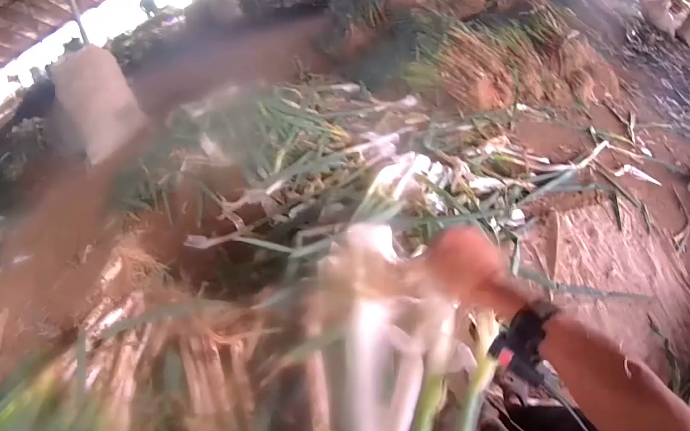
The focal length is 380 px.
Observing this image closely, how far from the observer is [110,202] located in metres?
1.795

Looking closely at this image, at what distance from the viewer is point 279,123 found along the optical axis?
5.719 feet

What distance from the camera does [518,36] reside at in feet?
6.155

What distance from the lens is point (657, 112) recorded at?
1471 mm

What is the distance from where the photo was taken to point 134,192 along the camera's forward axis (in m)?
1.742

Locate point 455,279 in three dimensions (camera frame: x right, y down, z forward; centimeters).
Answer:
(11.3, 6.4, 37.6)

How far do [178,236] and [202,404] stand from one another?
104.7 cm

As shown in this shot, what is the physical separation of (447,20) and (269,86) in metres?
1.052

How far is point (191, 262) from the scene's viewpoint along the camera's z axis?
1.334m

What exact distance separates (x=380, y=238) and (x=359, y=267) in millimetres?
87

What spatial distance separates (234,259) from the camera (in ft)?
4.174

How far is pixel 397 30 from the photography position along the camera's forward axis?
214.9 cm

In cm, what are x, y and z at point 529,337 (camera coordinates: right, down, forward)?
(17.0, 10.6, 30.6)

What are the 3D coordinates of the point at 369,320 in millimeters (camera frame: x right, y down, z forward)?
(22, 95, 338)

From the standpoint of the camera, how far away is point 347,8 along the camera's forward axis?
250.1cm
